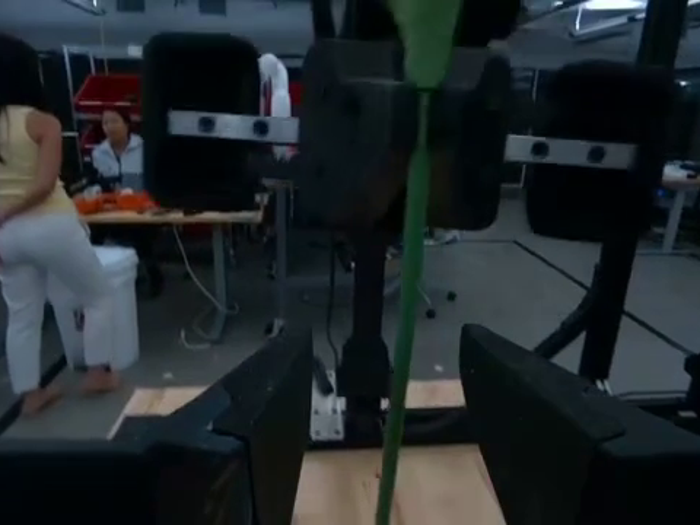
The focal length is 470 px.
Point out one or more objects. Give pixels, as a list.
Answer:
- stem [409,263]

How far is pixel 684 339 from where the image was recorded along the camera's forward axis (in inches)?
118.64

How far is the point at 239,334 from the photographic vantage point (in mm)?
2822

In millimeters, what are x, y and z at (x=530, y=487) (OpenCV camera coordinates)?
(29, 36, 74)

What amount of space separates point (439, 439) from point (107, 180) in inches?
115.13

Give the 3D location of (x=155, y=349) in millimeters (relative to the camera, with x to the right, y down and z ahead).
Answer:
(-1091, 487, 2636)

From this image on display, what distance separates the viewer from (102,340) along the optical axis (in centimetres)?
222.8

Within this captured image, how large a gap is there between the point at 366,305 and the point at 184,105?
1.582 feet

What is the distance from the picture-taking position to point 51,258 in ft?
6.340

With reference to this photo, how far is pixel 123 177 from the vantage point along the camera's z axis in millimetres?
2966

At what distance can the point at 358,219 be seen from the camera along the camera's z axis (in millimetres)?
156

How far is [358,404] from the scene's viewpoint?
0.727 meters

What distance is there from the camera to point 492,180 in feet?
0.529

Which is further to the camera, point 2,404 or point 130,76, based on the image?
point 130,76

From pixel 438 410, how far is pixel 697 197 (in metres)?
5.706

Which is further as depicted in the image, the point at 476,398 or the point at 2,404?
the point at 2,404

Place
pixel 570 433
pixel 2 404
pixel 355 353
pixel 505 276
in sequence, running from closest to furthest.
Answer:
pixel 570 433 → pixel 355 353 → pixel 2 404 → pixel 505 276

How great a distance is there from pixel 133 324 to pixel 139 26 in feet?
10.506
